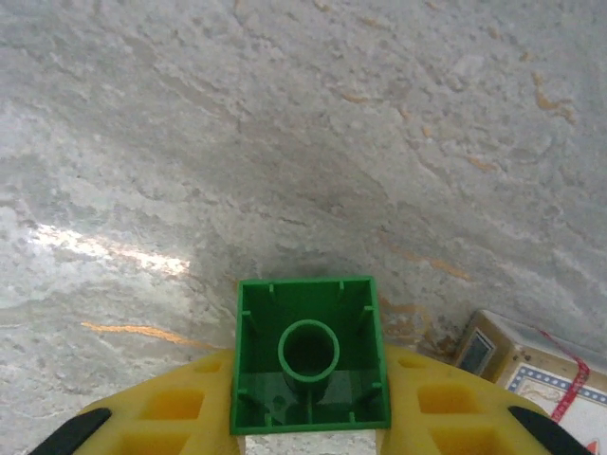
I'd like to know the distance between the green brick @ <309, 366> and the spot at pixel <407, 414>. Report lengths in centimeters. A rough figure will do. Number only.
3

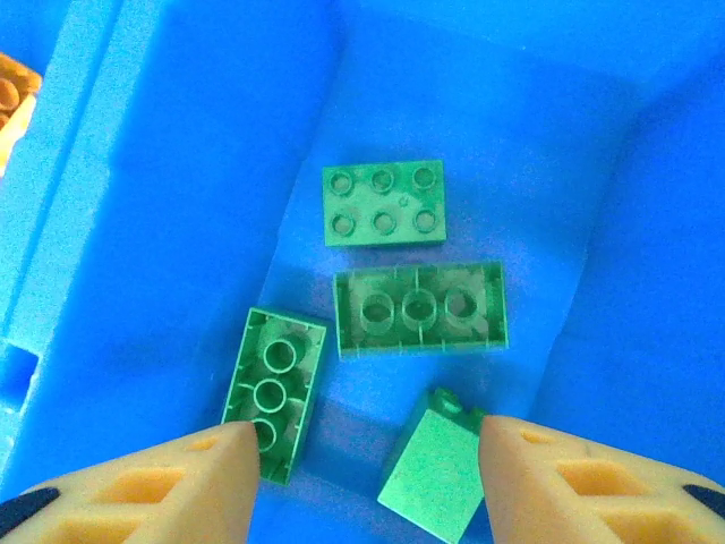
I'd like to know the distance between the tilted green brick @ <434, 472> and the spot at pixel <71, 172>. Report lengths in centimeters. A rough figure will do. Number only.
14

